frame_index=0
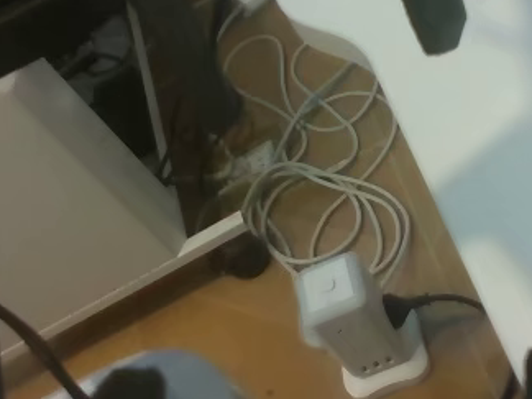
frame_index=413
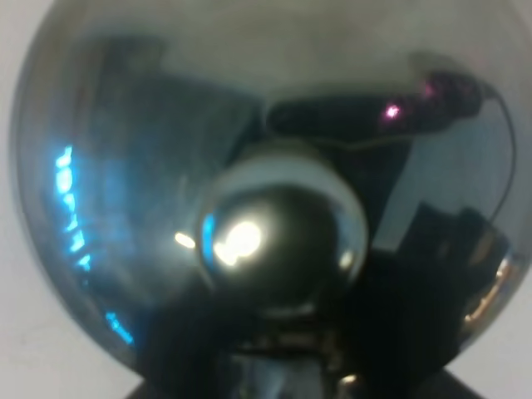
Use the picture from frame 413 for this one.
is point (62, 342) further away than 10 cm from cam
Yes
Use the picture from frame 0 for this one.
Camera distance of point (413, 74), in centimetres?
~38.3 cm
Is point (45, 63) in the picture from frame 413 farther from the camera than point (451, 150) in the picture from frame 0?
No
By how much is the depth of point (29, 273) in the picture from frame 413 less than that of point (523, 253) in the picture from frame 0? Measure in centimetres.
14.3 cm
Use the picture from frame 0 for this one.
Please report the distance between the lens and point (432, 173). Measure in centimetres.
~35.3 cm
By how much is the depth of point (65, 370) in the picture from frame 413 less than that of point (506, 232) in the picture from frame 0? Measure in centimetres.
14.3 cm
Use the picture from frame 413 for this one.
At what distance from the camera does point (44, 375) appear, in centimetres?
~18.4 cm
